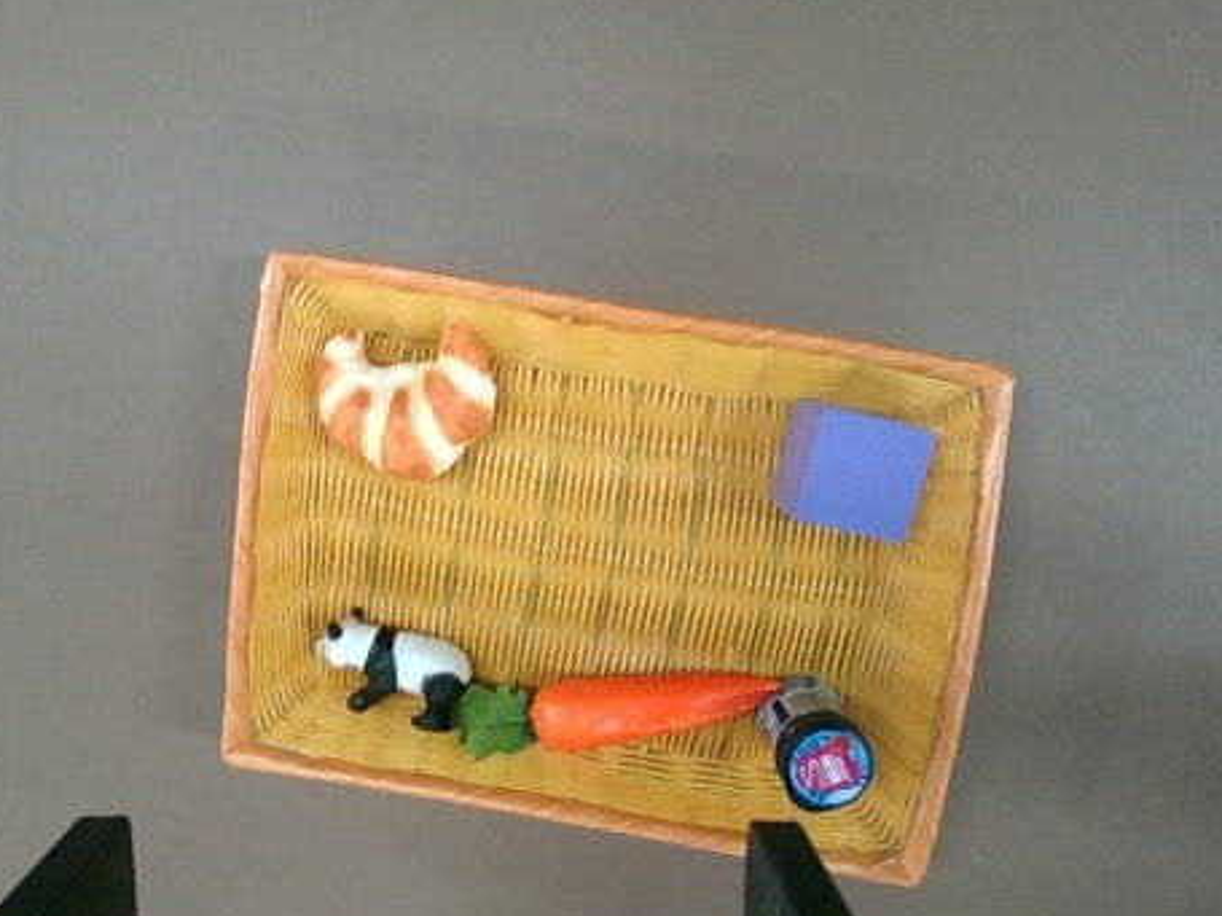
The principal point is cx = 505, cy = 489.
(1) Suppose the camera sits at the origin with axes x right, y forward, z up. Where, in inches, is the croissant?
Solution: (-2.0, 22.3, 1.5)
